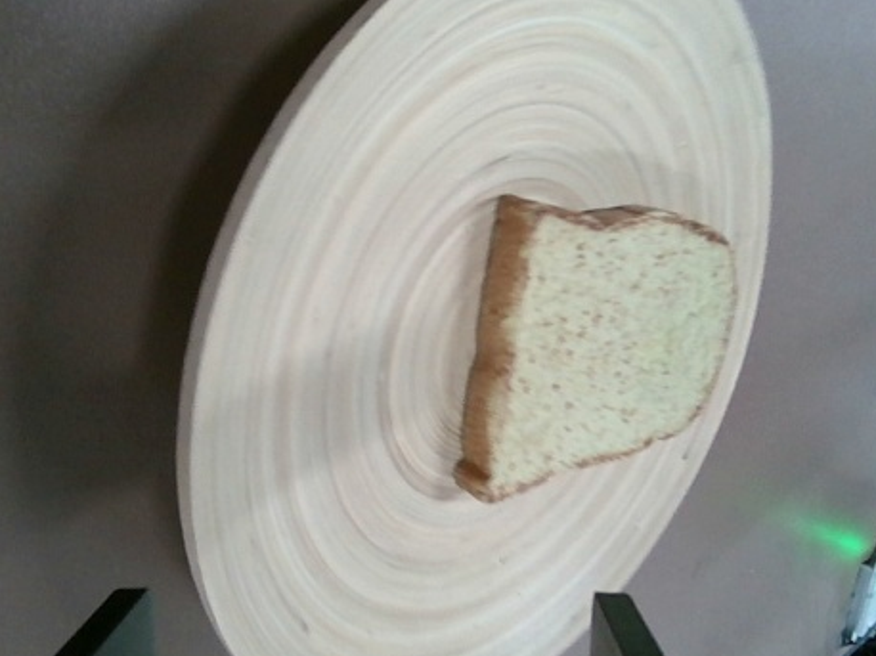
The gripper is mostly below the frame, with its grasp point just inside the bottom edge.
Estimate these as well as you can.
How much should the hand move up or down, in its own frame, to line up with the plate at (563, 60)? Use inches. 6.1 in up
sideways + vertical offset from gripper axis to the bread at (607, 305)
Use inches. 3.4 in right and 2.8 in up
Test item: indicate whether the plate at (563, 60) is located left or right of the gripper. Right
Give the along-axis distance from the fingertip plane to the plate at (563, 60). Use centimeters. Approx. 10.5 cm
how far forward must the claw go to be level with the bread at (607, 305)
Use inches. Approx. 5.7 in
